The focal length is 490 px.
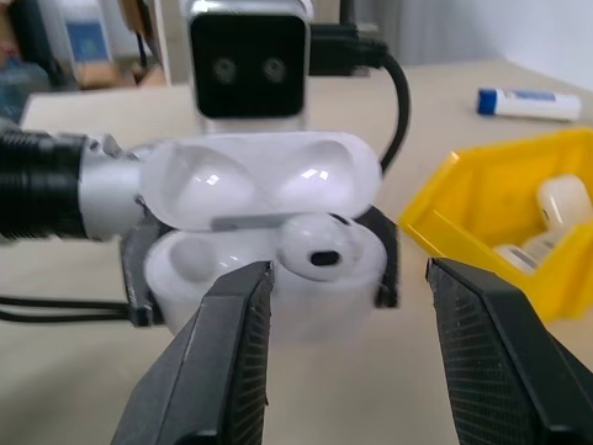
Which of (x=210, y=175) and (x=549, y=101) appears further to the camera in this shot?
(x=549, y=101)

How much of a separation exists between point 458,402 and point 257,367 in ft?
0.116

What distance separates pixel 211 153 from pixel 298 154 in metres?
0.025

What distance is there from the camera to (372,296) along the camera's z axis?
0.125 m

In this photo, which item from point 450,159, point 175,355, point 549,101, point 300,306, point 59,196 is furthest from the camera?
point 549,101

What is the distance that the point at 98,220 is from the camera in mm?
242

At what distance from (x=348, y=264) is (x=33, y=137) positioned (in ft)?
0.658

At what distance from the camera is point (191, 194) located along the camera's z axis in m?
0.137

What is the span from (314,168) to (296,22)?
0.175 feet

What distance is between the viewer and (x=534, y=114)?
0.589m

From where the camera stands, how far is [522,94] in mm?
591

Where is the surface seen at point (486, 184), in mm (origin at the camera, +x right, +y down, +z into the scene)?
(139, -28, 347)

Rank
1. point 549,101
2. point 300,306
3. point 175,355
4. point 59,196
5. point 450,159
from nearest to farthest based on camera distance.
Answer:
point 175,355 → point 300,306 → point 59,196 → point 450,159 → point 549,101

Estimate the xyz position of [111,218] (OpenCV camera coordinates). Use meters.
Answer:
(-0.090, -0.002, 0.241)

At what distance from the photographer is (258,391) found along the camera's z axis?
0.074 m

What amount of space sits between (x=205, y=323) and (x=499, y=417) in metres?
0.044

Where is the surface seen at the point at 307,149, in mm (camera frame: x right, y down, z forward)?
(3, -21, 142)

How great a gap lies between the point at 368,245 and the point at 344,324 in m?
0.021

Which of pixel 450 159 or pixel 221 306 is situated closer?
pixel 221 306

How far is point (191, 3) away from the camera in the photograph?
162 millimetres

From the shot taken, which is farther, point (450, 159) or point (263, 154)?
point (450, 159)

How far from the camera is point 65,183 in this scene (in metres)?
0.237

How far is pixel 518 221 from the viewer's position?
37.2 cm
